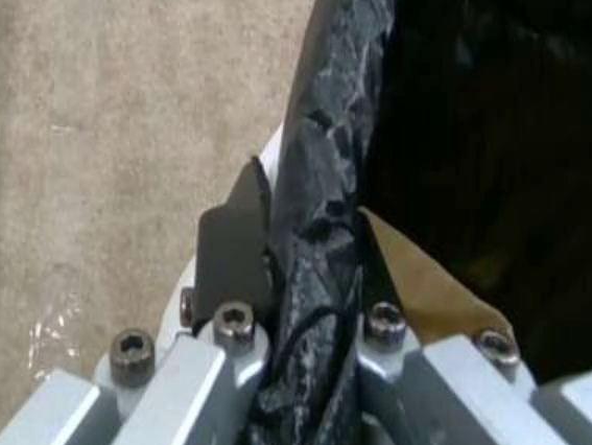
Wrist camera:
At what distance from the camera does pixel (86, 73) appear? 586 millimetres.
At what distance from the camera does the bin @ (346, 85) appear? 117 millimetres.
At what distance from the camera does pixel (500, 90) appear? 196 millimetres.
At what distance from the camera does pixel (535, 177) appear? 211 millimetres.
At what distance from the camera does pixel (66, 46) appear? 597 millimetres.
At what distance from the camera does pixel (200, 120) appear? 597 millimetres.
